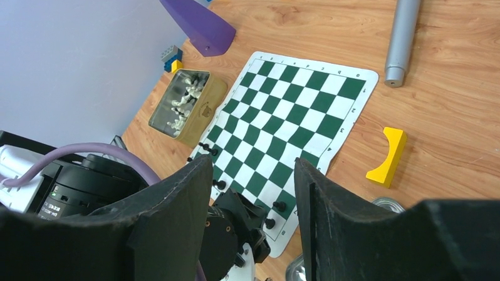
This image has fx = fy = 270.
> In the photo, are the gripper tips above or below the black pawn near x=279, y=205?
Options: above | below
above
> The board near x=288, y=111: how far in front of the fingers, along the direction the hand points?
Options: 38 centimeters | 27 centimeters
27 centimeters
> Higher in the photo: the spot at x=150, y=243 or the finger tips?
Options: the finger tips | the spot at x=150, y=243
the finger tips
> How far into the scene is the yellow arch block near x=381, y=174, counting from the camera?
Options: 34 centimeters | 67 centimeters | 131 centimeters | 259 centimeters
34 centimeters
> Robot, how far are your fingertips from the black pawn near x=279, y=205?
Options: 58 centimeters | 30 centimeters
30 centimeters
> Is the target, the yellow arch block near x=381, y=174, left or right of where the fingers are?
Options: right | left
right
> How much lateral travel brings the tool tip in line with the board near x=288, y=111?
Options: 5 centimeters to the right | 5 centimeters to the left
5 centimeters to the right
